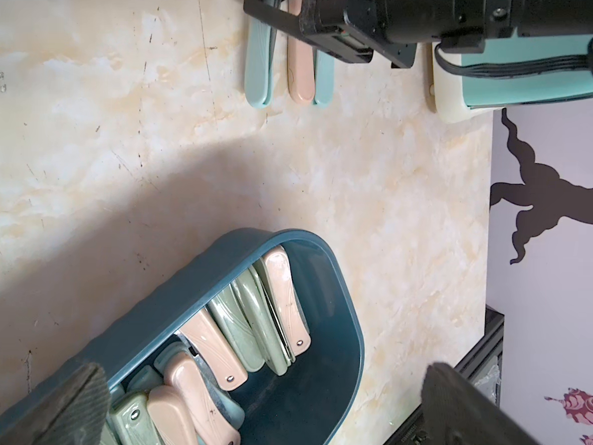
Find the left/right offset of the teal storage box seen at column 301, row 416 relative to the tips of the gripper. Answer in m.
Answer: 0.034 meters to the right
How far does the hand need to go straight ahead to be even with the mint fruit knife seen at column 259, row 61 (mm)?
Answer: About 193 millimeters
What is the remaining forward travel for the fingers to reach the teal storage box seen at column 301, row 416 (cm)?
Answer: About 10.5 centimeters
